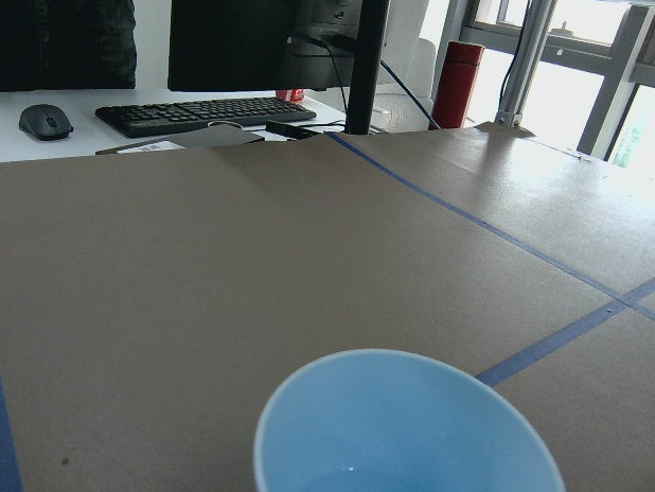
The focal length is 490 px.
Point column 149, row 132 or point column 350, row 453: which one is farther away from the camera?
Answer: point column 149, row 132
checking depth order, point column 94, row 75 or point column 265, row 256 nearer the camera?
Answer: point column 265, row 256
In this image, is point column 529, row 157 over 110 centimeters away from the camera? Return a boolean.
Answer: false
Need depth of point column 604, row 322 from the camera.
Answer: approximately 35.2 centimeters
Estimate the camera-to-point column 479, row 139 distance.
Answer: approximately 76.4 centimeters
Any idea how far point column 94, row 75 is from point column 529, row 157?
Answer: approximately 91.6 centimeters
